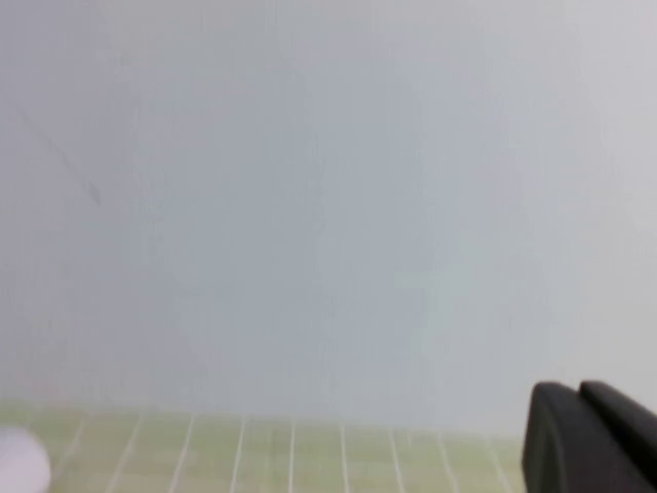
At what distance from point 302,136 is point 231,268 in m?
0.137

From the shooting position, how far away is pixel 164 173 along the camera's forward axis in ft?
1.776

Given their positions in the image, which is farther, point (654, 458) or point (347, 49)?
point (347, 49)

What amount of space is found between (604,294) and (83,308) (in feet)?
1.601

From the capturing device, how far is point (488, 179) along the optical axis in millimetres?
555

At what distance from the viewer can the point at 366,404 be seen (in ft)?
2.030

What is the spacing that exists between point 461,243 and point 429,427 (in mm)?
191

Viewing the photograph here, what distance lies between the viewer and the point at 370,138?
1.768ft

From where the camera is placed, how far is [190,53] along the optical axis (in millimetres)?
511

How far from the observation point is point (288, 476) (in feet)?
1.724

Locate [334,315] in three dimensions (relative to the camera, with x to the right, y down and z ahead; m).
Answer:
(0.007, 0.053, 0.591)

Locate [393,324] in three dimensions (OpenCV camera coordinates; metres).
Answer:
(0.064, 0.061, 0.596)

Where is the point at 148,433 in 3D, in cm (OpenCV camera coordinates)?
(-15.9, 15.5, 55.9)

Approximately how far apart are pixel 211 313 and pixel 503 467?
305 mm

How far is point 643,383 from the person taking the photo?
24.66 inches

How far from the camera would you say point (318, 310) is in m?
0.588

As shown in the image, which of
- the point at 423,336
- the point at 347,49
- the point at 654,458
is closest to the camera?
the point at 654,458

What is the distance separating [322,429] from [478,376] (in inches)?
6.38

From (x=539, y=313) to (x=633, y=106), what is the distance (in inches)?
7.98

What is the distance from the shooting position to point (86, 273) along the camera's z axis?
56.7cm

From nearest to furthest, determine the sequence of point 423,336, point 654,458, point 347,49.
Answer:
1. point 654,458
2. point 347,49
3. point 423,336

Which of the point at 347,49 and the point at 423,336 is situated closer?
the point at 347,49

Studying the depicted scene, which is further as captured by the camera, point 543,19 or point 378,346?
point 378,346
